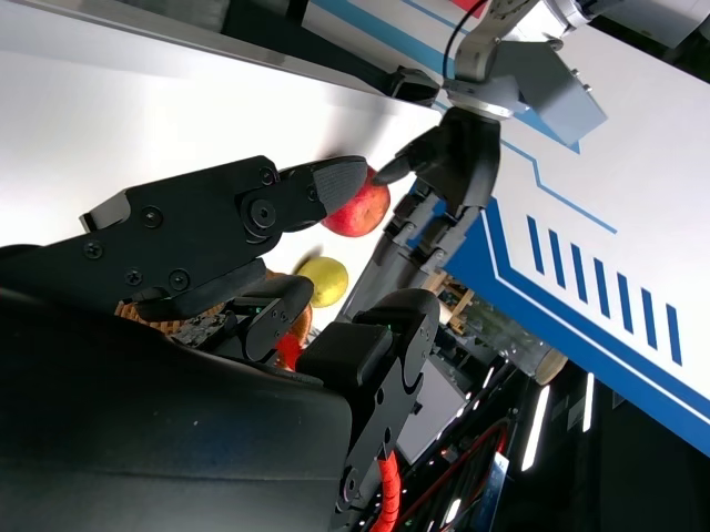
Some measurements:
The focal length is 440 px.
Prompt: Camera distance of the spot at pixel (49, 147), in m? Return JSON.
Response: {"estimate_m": 0.196}

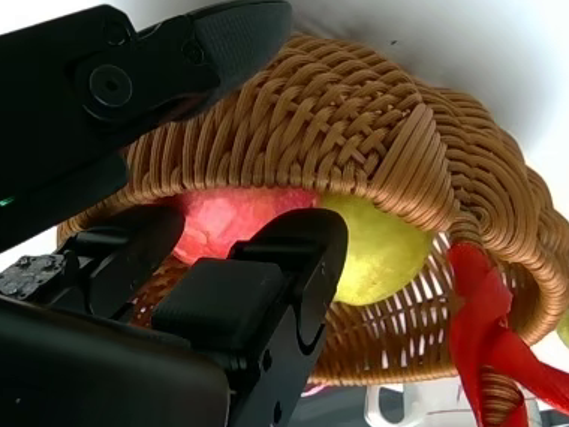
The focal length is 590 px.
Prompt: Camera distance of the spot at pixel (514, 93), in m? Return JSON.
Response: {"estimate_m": 0.284}

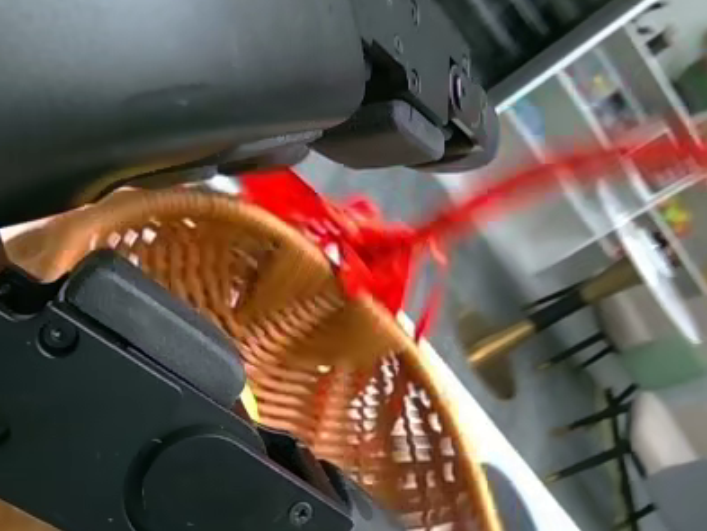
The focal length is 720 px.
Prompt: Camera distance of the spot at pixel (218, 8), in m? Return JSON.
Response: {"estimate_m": 0.073}

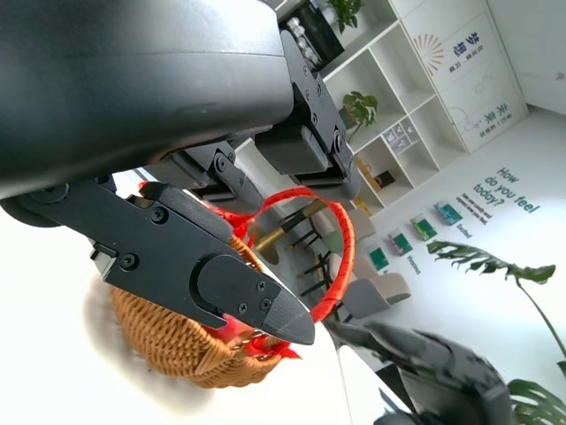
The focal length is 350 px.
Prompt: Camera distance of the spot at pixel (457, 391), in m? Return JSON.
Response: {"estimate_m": 0.240}

